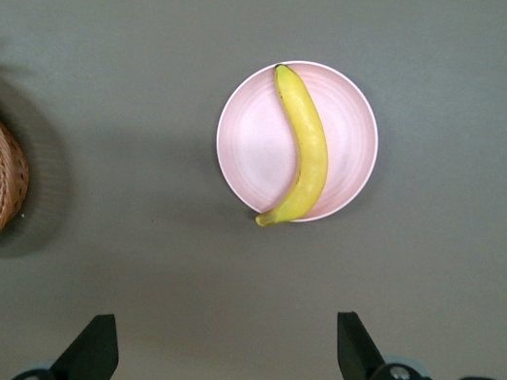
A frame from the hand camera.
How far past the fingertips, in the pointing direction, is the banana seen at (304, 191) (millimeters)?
286 millimeters.
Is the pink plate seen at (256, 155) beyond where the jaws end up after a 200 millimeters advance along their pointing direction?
Yes.
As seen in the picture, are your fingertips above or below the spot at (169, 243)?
Below.
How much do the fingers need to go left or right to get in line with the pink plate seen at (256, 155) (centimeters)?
2.0 centimeters to the right.
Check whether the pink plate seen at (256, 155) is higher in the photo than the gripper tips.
Yes.
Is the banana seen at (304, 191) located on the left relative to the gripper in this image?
No.
